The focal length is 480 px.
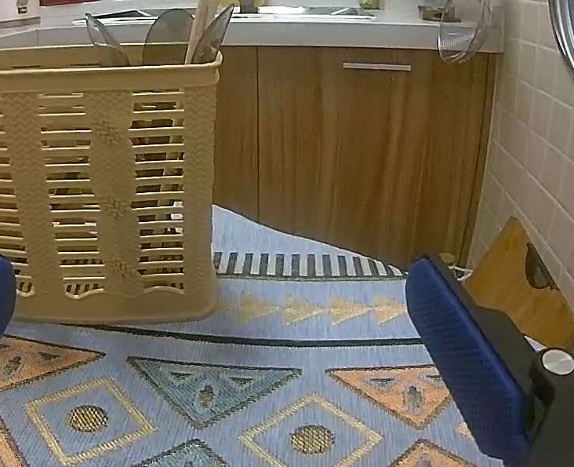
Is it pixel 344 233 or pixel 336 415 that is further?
pixel 344 233

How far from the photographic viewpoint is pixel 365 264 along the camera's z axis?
33.4 cm

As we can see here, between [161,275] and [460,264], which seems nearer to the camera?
[161,275]

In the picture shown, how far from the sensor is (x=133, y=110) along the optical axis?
20.6cm

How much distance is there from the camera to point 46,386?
0.212m

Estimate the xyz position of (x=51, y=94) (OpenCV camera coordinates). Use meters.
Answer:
(-0.106, -0.060, 0.193)

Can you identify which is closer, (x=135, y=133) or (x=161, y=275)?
(x=135, y=133)

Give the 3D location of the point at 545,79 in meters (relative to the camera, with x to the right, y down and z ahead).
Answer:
(0.448, -0.231, 0.707)

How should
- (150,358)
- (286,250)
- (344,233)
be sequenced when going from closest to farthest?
(150,358)
(286,250)
(344,233)

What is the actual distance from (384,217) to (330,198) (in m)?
0.137

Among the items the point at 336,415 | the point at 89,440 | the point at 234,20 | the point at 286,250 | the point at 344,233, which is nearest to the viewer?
the point at 89,440

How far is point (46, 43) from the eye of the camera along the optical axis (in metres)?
0.927

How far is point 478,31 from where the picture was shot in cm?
79.1

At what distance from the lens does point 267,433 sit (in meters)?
0.209

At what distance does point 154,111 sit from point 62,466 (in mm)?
167

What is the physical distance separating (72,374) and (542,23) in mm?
828

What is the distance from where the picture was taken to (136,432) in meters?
0.200

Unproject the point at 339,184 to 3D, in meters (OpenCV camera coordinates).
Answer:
(0.117, -0.106, 1.075)

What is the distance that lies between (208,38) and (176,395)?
180mm

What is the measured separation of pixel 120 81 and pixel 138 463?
0.555ft

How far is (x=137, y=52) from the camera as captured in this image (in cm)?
25.6

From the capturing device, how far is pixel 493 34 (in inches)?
33.81

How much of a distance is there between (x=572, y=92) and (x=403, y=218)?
541 mm
